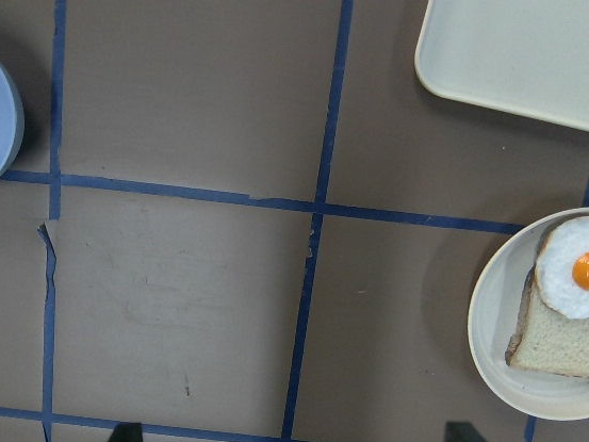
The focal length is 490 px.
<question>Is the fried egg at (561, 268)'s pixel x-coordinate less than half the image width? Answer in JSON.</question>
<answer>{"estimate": "no"}</answer>
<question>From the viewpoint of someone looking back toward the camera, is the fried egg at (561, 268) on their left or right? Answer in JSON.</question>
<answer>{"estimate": "left"}</answer>
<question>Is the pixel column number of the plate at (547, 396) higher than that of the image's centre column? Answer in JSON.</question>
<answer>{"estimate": "yes"}</answer>
